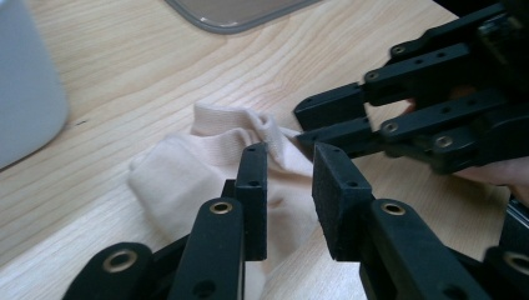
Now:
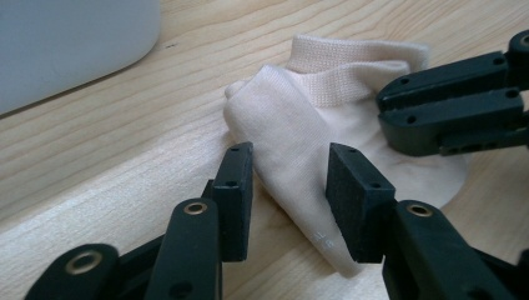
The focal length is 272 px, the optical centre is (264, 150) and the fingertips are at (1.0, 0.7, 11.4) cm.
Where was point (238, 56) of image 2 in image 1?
[148, 124]
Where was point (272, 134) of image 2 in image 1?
[172, 199]
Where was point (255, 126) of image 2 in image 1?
[155, 194]
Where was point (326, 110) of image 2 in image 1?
[222, 168]
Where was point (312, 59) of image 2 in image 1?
[210, 123]
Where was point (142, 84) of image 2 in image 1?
[54, 164]
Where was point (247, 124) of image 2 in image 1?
[149, 192]
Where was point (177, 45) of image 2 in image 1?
[88, 121]
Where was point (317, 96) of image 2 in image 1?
[214, 157]
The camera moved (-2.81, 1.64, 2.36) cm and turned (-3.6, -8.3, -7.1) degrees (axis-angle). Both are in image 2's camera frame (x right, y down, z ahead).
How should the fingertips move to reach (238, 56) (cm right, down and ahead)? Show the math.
Match in image 1: (148, 124)
Lens distortion: small
Corrected for the turn = (148, 124) rotated by (3.6, 8.3, 7.1) degrees = (196, 97)
Parallax in x = 196 - 238 = -42 px
Pixels from centre = 196 - 264 = -68 px
Depth = (focal length * move right - pixels from centre * move ahead) / parallax = (272 * (-2.81) - (-68) * 2.36) / (-42) = (-764.32 - (-160.48)) / (-42) = -603.84 / (-42) = 14.4 cm
Right of the camera = (x - centre x) * depth / focal length = (238 - 264) * 14.4 / 272 = -1.4 cm
Down from the camera = (y - centre y) * depth / focal length = (56 - 150) * 14.4 / 272 = -5.0 cm
From the fingertips = (right, down, depth) - fingertips = (-1.4, -5.0, 14.4) - (1.0, 0.7, 11.4) = (-2.4, -5.7, 3.0) cm
If I closed now, would that point be between the fingertips? no
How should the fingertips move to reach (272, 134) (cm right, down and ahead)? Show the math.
Match in image 1: (172, 199)
Lens distortion: small
Corrected for the turn = (172, 199) rotated by (3.6, 8.3, 7.1) degrees = (211, 171)
Parallax in x = 211 - 272 = -61 px
Pixels from centre = 211 - 264 = -53 px
Depth = (focal length * move right - pixels from centre * move ahead) / parallax = (272 * (-2.81) - (-53) * 2.36) / (-61) = (-764.32 - (-125.08)) / (-61) = -639.24 / (-61) = 10.5 cm
Right of the camera = (x - centre x) * depth / focal length = (272 - 264) * 10.5 / 272 = 0.3 cm
Down from the camera = (y - centre y) * depth / focal length = (134 - 150) * 10.5 / 272 = -0.6 cm
From the fingertips = (right, down, depth) - fingertips = (0.3, -0.6, 10.5) - (1.0, 0.7, 11.4) = (-0.7, -1.3, -0.9) cm
If I closed now, would that point be between the fingertips? maybe
